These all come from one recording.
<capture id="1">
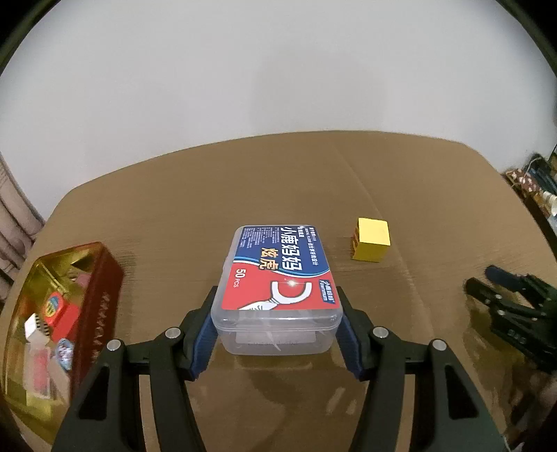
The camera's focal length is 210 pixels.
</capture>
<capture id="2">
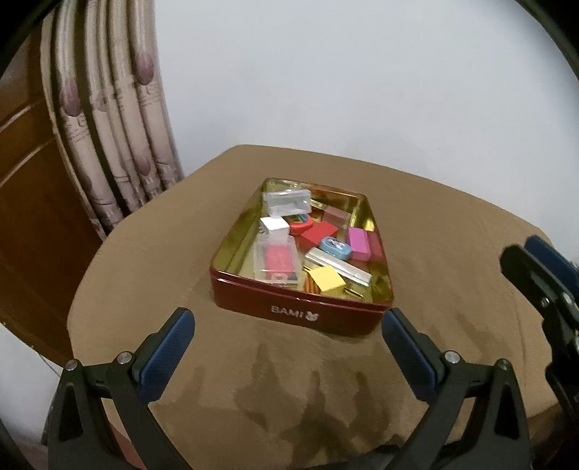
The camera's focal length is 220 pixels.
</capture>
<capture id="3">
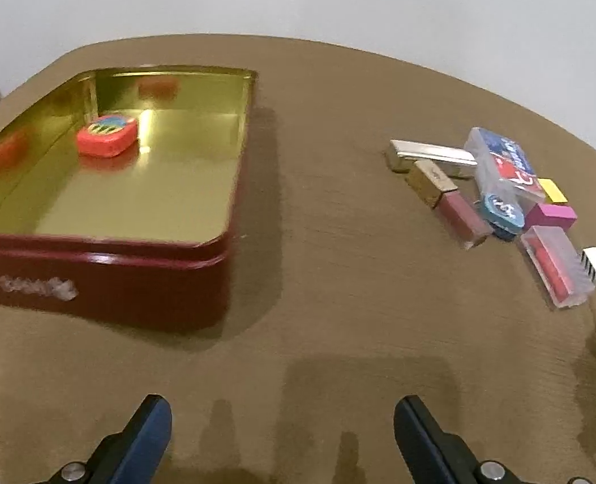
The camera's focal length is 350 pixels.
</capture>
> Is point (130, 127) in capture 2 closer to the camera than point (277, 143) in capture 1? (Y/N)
N.
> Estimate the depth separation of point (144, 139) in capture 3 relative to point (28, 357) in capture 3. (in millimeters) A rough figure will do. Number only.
138
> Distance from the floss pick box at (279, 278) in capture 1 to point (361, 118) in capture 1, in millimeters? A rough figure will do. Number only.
487
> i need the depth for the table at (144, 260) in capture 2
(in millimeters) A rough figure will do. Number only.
260
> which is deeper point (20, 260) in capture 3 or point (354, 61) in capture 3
point (354, 61) in capture 3
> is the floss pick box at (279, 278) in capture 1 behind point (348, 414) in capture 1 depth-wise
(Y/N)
N.
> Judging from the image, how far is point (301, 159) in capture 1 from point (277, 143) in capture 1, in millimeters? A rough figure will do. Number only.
76
